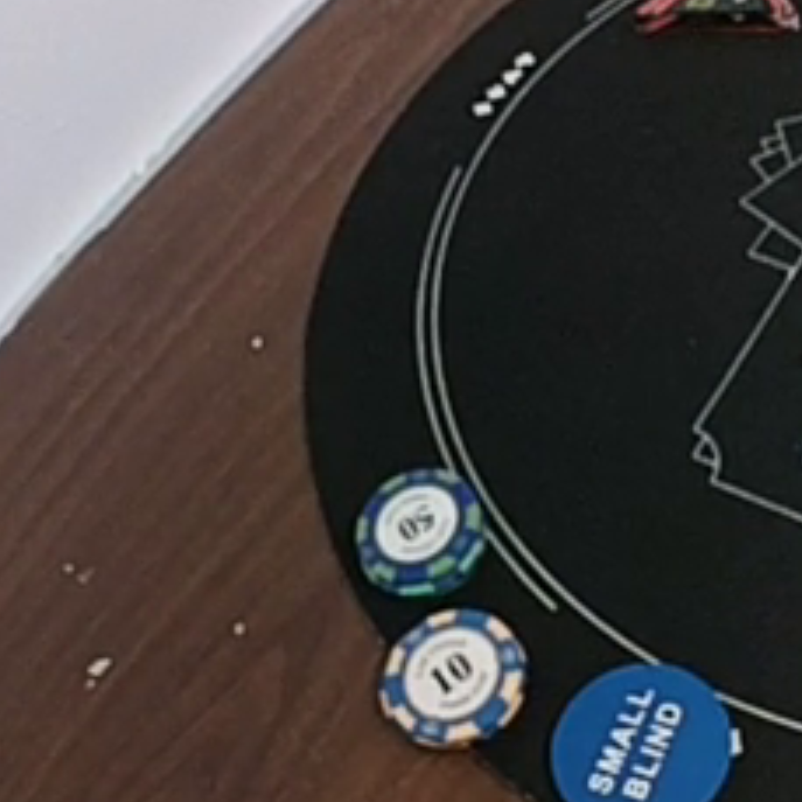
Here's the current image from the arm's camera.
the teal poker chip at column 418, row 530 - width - 0.04 m
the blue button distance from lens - 0.31 m
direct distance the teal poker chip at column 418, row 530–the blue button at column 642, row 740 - 0.10 m
